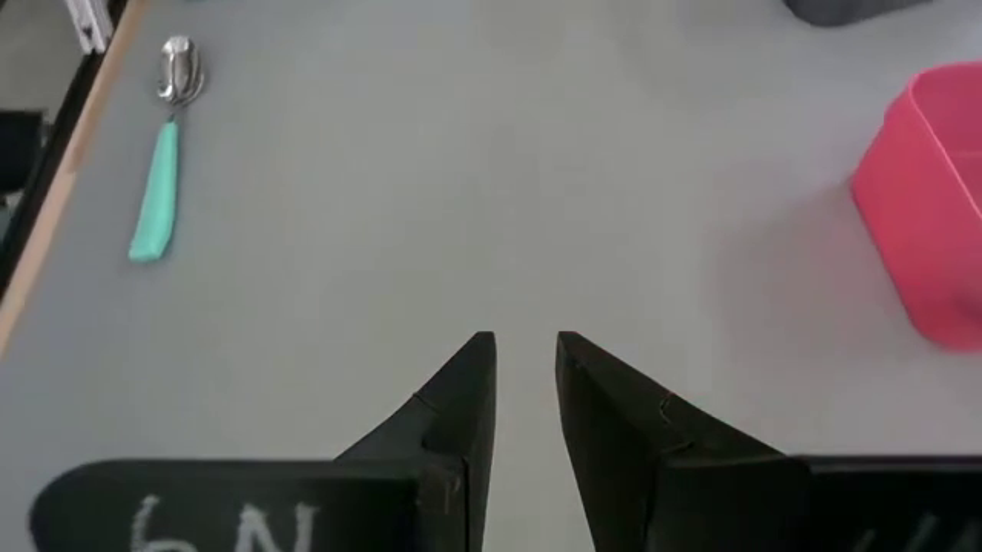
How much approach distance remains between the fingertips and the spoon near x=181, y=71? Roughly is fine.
Looks like 12 inches.
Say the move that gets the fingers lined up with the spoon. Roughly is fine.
I'd say 10 inches to the left and 3 inches up.
